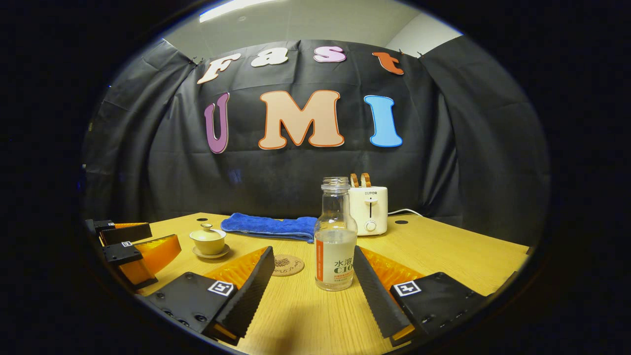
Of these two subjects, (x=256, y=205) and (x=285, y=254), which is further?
(x=256, y=205)

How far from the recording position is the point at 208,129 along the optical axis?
0.537 m

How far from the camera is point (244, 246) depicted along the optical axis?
36.8cm

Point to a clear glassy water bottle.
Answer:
[334,236]

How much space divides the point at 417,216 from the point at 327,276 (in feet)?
2.147

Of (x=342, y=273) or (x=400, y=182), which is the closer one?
(x=342, y=273)

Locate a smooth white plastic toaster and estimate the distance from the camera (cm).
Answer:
(368, 209), 42.8 cm

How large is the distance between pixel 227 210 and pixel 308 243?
492mm

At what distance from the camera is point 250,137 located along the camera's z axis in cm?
58.3

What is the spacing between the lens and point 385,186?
63.6cm

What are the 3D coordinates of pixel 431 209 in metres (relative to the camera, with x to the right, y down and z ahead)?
(0.695, 0.137, 0.676)

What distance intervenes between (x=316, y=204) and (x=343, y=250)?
46.9cm

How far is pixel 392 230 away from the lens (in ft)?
1.554

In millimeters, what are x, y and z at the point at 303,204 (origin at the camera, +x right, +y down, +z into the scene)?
(-54, 77, 652)

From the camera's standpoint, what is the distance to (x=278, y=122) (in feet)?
1.871

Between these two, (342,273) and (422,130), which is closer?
(342,273)

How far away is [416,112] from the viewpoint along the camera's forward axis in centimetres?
55.8

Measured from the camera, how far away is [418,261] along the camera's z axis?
24.8 cm

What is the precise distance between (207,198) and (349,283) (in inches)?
30.71
